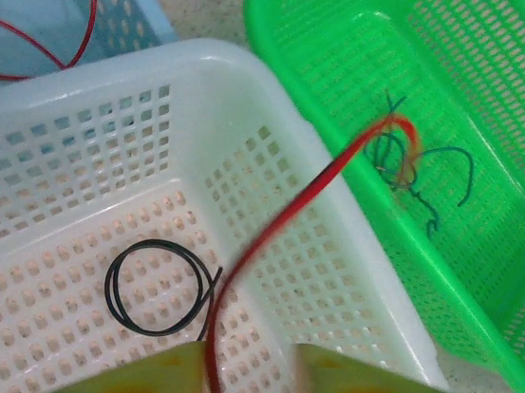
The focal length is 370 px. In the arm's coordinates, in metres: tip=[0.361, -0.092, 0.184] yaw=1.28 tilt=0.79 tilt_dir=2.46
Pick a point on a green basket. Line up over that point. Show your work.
Green basket: at (512, 313)
Spot straight below the gripper: (163, 335)
Offset right in the image ≈ 0.311 m
Offset up in the image ≈ 0.016 m
Image right, in the arm's axes = (cos(yaw), sin(yaw)) = (cos(1.28), sin(1.28)) = (0.287, 0.958)
Image up, in the arm's axes = (-sin(yaw), cos(yaw)) = (-0.958, 0.287)
Move = offset right × image right + offset up × image up = 0.311 × (0.287, 0.958) + 0.016 × (-0.958, 0.287) = (0.074, 0.303) m
New position = tip + move = (0.361, -0.092) + (0.074, 0.303) = (0.435, 0.211) m
Length of the move = √(0.074² + 0.303²) = 0.312 m
Already lined up (within 0.02 m)? 0.312 ≥ 0.02, so no
